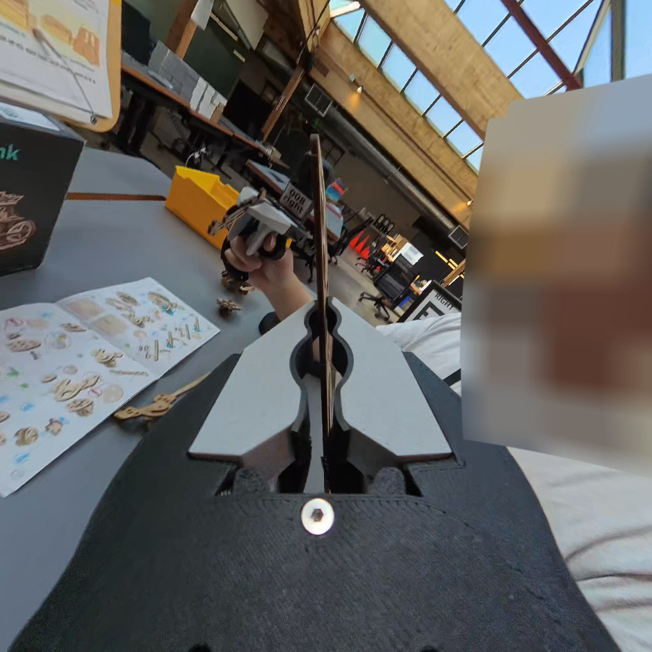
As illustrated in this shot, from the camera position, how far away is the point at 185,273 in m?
0.522

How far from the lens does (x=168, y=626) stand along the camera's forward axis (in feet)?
0.127

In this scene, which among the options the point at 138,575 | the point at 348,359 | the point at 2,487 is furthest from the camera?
the point at 2,487

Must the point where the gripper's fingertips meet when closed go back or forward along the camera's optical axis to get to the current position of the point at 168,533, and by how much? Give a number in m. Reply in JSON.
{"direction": "back", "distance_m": 0.105}

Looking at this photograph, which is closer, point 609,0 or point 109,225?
point 109,225

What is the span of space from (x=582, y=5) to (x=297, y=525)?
6.299m

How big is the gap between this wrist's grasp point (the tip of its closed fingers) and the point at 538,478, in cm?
31.2

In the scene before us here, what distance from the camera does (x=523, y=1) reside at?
3.638 metres

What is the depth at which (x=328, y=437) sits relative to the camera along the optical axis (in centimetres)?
15.2

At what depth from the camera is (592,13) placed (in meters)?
3.523

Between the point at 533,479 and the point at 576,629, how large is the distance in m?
0.327

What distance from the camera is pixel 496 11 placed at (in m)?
3.759

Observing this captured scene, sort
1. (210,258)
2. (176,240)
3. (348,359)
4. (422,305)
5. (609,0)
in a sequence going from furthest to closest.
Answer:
(609,0)
(422,305)
(210,258)
(176,240)
(348,359)

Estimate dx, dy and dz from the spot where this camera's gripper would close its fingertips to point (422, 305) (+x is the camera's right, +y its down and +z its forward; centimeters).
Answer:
(38.3, -6.5, 92.7)

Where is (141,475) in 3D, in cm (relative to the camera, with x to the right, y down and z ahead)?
(-4.1, 3.3, 6.1)

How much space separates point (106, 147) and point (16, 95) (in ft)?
10.140

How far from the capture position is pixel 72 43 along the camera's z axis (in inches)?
13.99

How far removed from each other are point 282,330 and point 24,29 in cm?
50.4

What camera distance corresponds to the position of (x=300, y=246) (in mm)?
3285

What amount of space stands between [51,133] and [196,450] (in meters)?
0.327

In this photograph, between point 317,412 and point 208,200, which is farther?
point 208,200

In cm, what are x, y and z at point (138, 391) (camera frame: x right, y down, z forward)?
(-20.0, 7.0, 29.3)

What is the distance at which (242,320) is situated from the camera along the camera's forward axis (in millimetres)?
537

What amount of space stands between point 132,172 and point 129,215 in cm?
24.2

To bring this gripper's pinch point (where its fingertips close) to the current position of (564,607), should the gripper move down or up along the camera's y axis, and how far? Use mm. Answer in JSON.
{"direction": "down", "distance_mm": 58}

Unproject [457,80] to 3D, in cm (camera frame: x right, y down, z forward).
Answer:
(168.6, -314.1, 349.7)
